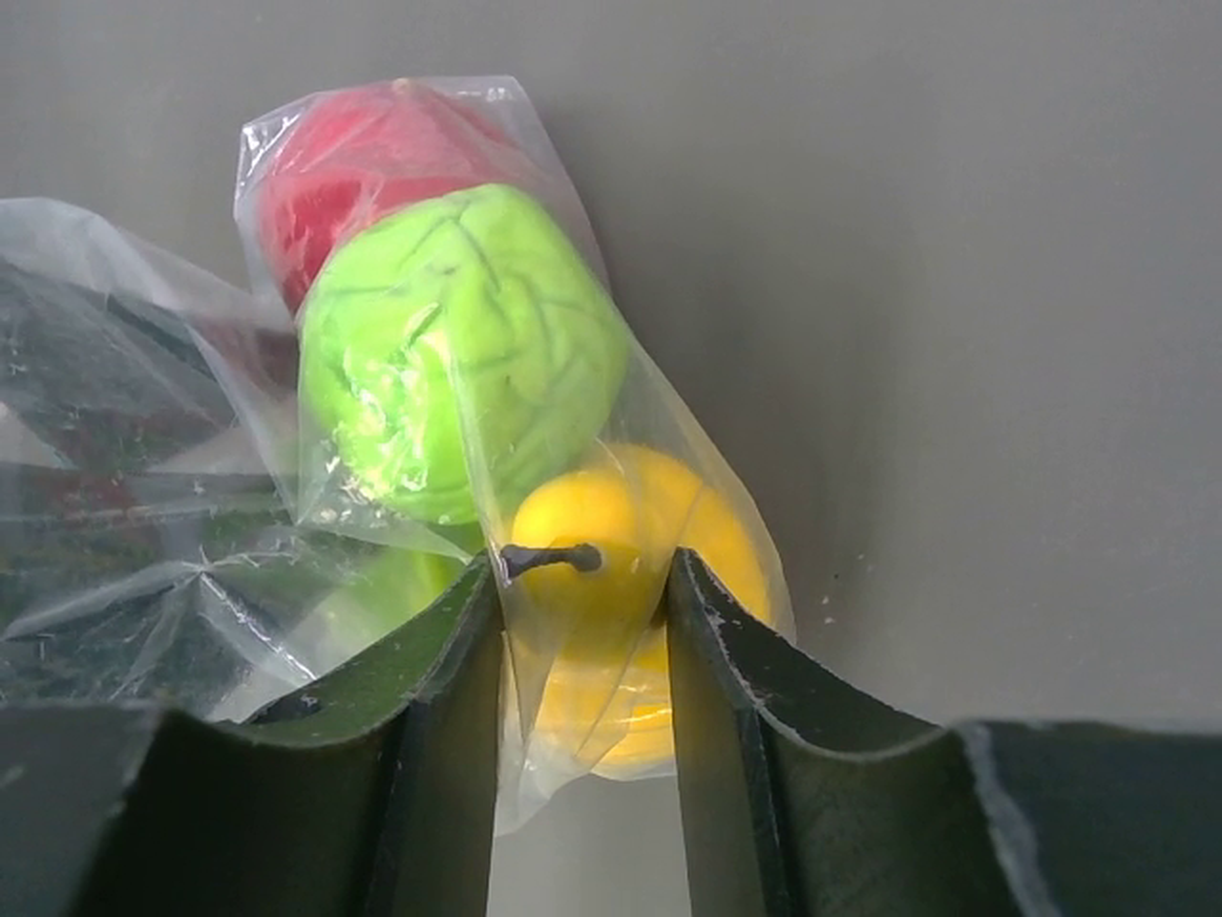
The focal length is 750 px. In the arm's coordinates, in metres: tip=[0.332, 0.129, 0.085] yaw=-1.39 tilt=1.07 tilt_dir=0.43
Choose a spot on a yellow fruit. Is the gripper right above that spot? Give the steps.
Yellow fruit: at (634, 505)
Going straight down, the gripper lands at: (592, 566)
Error right in the image ≈ 0.011 m
Error up in the image ≈ 0.011 m
Image right, in the arm's axes = (cos(yaw), sin(yaw)) = (cos(-1.39), sin(-1.39)) = (0.180, -0.984)
Image up, in the arm's axes = (-sin(yaw), cos(yaw)) = (0.984, 0.180)
Move = error right × image right + error up × image up = 0.011 × (0.180, -0.984) + 0.011 × (0.984, 0.180) = (0.013, -0.009) m
Goal = tip + move = (0.332, 0.129) + (0.013, -0.009) = (0.345, 0.120) m
Length of the move = √(0.013² + (-0.009)²) = 0.016 m
Lined up (within 0.02 m)? 0.016 < 0.02, so yes
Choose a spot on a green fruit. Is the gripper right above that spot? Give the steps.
Green fruit: at (461, 325)
Going straight down, the gripper lands at: (592, 566)
Error right in the image ≈ -0.016 m
Error up in the image ≈ 0.044 m
Image right, in the arm's axes = (cos(yaw), sin(yaw)) = (cos(-1.39), sin(-1.39)) = (0.180, -0.984)
Image up, in the arm's axes = (-sin(yaw), cos(yaw)) = (0.984, 0.180)
Move = error right × image right + error up × image up = -0.016 × (0.180, -0.984) + 0.044 × (0.984, 0.180) = (0.040, 0.024) m
Goal = tip + move = (0.332, 0.129) + (0.040, 0.024) = (0.372, 0.153) m
Length of the move = √(0.040² + 0.024²) = 0.047 m
Lined up (within 0.02 m)? 0.047 ≥ 0.02, so no
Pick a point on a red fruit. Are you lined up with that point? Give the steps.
Red fruit: at (371, 151)
Going straight down, the gripper lands at: (592, 566)
Error right in the image ≈ -0.065 m
Error up in the image ≈ 0.105 m
Image right, in the arm's axes = (cos(yaw), sin(yaw)) = (cos(-1.39), sin(-1.39)) = (0.180, -0.984)
Image up, in the arm's axes = (-sin(yaw), cos(yaw)) = (0.984, 0.180)
Move = error right × image right + error up × image up = -0.065 × (0.180, -0.984) + 0.105 × (0.984, 0.180) = (0.092, 0.083) m
Goal = tip + move = (0.332, 0.129) + (0.092, 0.083) = (0.424, 0.212) m
Length of the move = √(0.092² + 0.083²) = 0.124 m
Lined up (within 0.02 m)? 0.124 ≥ 0.02, so no
